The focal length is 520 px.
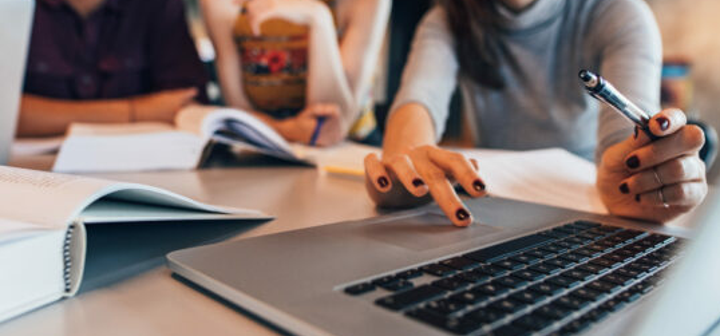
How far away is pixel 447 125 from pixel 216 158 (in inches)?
16.9

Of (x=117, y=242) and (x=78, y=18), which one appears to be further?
(x=78, y=18)

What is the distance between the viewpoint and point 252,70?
139 centimetres

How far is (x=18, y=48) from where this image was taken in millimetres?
638

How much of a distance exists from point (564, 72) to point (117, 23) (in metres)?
1.15

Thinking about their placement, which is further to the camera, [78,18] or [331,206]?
[78,18]

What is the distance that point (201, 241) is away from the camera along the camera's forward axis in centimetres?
42

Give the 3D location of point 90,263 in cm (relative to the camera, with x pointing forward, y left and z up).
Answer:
(37, 19, -7)

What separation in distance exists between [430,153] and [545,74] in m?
0.65

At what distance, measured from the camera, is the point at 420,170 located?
0.52m

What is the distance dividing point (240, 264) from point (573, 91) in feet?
3.11

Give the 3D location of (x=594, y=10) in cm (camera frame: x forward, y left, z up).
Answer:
(99, -45, 30)

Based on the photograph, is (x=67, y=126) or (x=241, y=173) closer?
(x=241, y=173)

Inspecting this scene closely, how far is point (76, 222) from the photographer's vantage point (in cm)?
30

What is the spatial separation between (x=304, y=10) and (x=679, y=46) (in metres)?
3.33

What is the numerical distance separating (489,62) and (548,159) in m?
0.35

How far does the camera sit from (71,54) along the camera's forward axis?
52.8 inches

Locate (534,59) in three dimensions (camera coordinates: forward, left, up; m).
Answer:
(1.08, -0.37, 0.23)

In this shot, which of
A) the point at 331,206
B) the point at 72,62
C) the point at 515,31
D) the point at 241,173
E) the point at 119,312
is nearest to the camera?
the point at 119,312

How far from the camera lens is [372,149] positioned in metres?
1.04

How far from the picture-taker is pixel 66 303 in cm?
30

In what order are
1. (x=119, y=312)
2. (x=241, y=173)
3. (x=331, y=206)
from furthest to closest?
(x=241, y=173) → (x=331, y=206) → (x=119, y=312)

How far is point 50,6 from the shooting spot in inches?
51.7
